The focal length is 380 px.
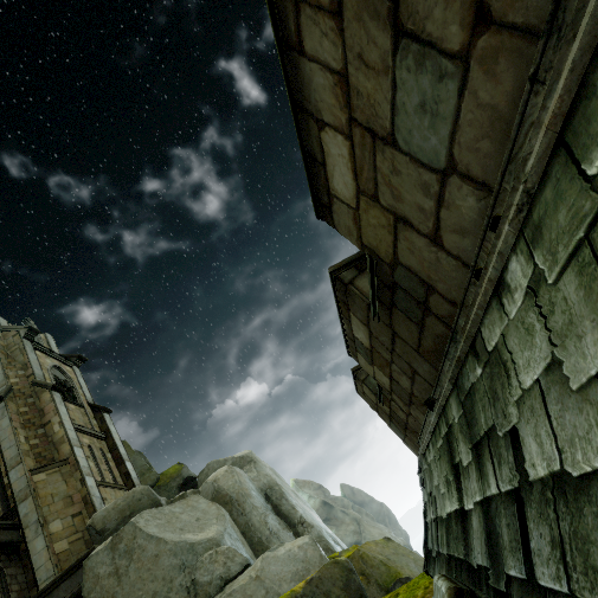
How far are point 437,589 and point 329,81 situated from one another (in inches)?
135

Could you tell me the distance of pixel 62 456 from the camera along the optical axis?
1814 cm

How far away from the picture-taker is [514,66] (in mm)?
1411

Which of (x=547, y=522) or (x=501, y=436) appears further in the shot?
(x=501, y=436)

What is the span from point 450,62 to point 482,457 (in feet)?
7.83

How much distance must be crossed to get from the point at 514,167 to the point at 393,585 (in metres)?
17.3

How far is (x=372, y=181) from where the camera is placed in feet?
8.86

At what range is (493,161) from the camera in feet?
5.73

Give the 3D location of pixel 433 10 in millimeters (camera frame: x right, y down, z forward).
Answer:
(557, -1179, 1541)

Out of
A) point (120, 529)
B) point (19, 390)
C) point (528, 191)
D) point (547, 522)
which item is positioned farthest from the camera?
point (19, 390)

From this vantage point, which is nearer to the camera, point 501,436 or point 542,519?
point 542,519

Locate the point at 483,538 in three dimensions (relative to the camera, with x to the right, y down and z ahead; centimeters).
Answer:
(132, 169, 259)

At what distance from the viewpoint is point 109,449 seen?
22.3 m

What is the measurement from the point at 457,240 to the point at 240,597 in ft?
43.9

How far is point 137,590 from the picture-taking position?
12.6 metres

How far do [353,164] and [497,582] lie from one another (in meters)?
2.89

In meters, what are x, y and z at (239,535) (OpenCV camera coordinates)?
(-2.41, 9.86, 15.75)

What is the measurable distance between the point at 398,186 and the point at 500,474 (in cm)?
188

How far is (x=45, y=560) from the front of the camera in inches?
577

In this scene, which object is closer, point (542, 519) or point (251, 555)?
point (542, 519)

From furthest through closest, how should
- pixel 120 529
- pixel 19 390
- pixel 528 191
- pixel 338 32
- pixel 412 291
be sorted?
pixel 19 390 → pixel 120 529 → pixel 412 291 → pixel 338 32 → pixel 528 191

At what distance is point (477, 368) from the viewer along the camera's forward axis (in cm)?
235

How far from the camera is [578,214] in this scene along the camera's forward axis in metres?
1.13
